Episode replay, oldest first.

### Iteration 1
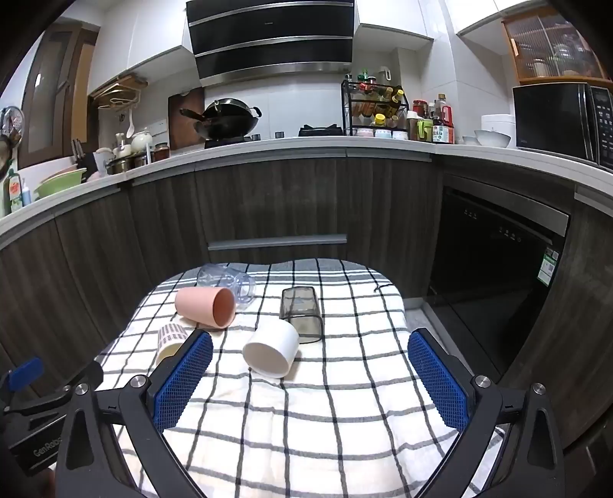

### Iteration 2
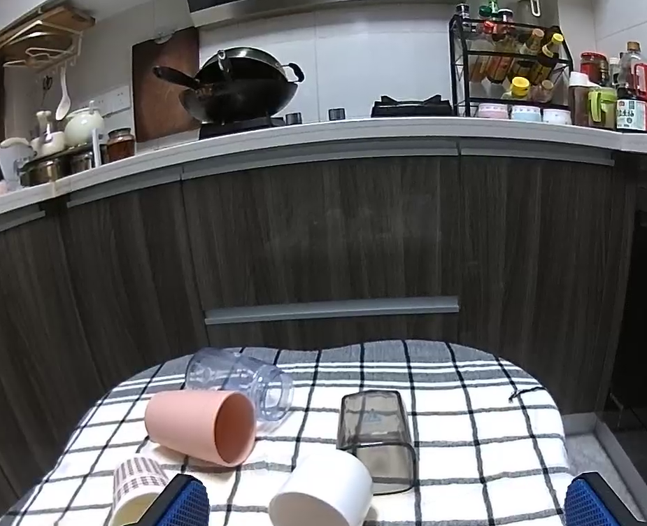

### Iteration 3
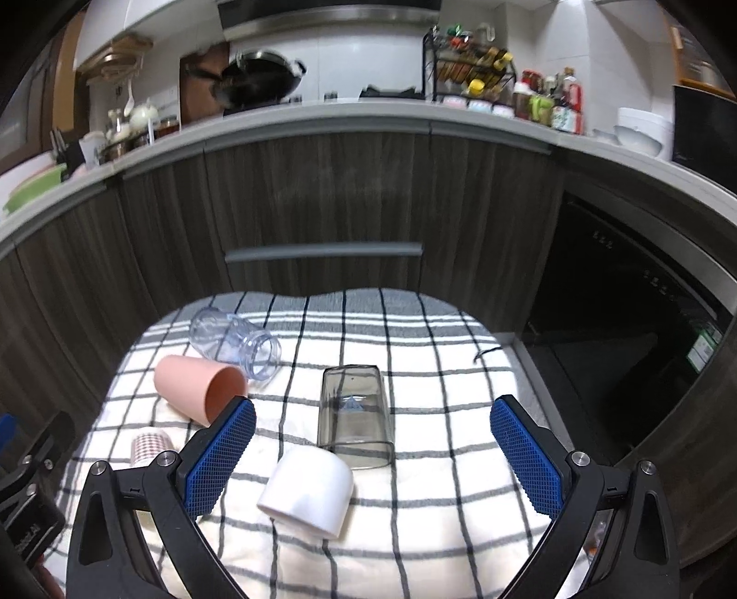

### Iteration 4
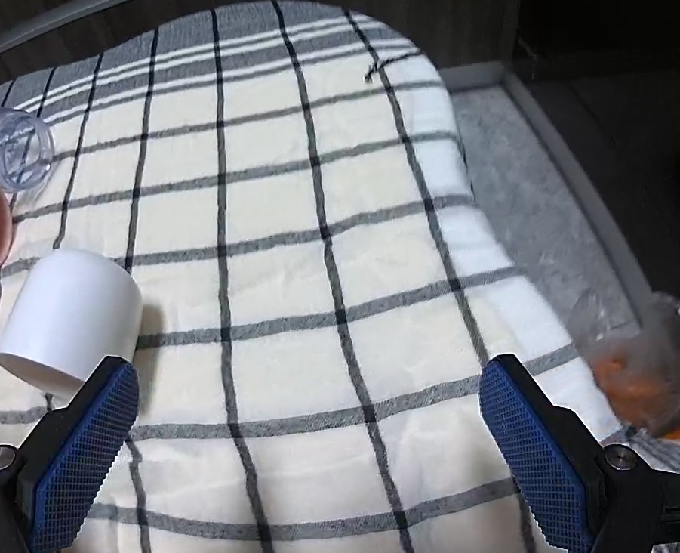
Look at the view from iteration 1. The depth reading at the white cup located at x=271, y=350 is 10.8 in.
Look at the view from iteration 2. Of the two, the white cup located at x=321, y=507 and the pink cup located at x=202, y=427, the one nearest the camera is the white cup.
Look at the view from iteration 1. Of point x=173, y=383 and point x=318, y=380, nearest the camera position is point x=173, y=383.
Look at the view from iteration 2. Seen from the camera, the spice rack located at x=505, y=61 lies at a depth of 44.0 in.
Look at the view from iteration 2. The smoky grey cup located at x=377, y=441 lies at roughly 15.6 in from the camera.
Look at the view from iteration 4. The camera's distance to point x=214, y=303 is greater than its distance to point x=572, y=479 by 6.7 in.
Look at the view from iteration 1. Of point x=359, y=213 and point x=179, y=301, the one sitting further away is point x=359, y=213.
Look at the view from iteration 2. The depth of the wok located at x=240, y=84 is 39.8 in.
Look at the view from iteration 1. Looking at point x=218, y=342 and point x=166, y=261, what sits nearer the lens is point x=218, y=342.
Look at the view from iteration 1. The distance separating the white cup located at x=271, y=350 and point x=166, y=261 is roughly 37.2 in.
